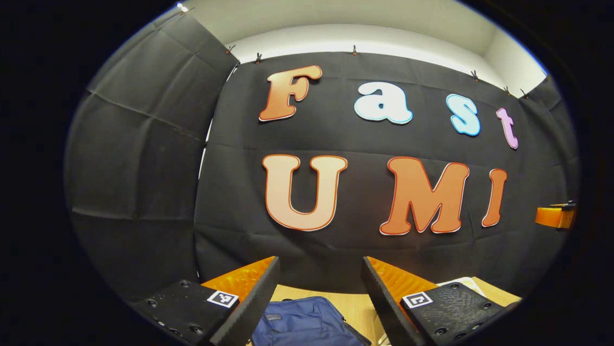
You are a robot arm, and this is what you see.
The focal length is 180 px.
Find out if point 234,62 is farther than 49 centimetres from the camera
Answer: yes
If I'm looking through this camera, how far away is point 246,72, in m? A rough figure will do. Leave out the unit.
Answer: 0.66
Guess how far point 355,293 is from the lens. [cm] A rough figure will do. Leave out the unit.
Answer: 59
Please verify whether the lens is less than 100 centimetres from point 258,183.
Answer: yes
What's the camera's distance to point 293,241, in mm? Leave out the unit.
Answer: 614
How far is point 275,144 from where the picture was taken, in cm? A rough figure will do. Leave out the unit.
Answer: 62
